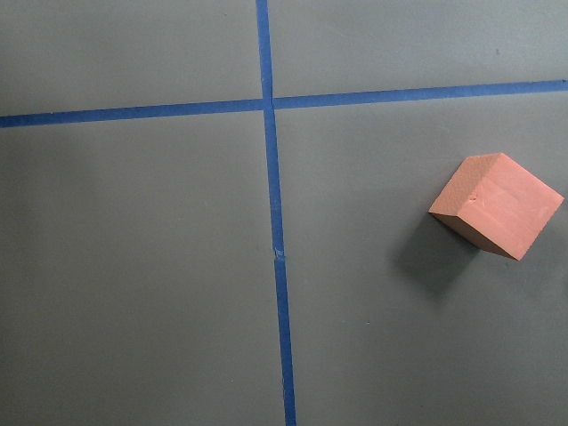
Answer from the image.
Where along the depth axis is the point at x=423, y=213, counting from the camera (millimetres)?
Approximately 372 mm.

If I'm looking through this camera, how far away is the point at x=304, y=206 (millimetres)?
Around 370 mm.

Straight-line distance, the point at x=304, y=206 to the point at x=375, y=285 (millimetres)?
Around 97 mm, point to point.

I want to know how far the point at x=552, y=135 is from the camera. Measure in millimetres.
Its depth is about 369 mm.

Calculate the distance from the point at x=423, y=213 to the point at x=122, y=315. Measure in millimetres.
Close to 286 mm.

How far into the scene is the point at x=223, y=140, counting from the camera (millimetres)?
It's 365 mm away.

